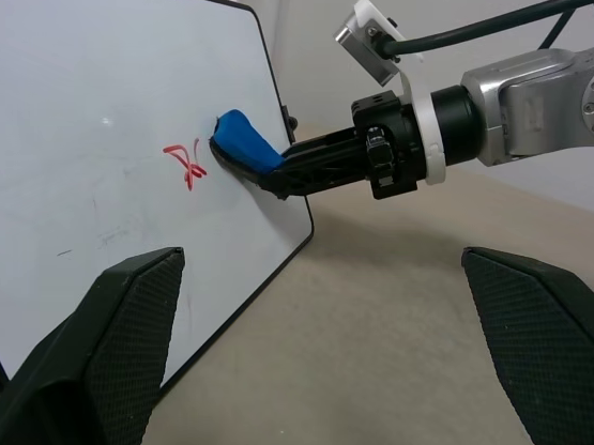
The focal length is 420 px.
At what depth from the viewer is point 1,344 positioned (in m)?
0.12

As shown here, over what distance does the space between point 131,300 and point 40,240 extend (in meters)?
0.09

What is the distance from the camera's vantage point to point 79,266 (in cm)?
15.5

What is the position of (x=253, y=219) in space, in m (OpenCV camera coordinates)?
(-0.028, -0.002, 0.271)

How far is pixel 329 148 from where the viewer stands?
0.871ft

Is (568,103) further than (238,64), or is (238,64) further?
(238,64)

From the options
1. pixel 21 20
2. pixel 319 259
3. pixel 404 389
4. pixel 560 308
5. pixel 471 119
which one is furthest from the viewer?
pixel 319 259

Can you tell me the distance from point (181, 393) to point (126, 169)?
0.11 meters

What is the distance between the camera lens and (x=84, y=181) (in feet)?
0.52

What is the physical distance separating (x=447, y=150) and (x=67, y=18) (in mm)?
207

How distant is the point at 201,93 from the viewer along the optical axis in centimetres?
23.4

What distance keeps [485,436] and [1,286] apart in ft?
0.71

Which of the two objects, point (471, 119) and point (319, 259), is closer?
point (471, 119)

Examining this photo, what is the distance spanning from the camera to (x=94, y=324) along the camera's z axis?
2.52 inches

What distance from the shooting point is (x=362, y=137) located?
0.839 feet

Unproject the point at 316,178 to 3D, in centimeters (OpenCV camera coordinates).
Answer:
(1.2, -2.8, 26.6)

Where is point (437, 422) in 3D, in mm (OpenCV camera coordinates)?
(69, 99, 208)

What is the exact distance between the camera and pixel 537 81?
236 mm

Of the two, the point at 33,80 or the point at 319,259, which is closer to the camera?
the point at 33,80

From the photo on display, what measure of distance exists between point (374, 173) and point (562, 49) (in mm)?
127

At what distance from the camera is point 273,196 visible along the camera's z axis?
0.983 ft

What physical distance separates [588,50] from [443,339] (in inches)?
7.34

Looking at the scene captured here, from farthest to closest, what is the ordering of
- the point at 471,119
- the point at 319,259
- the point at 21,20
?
the point at 319,259 → the point at 471,119 → the point at 21,20
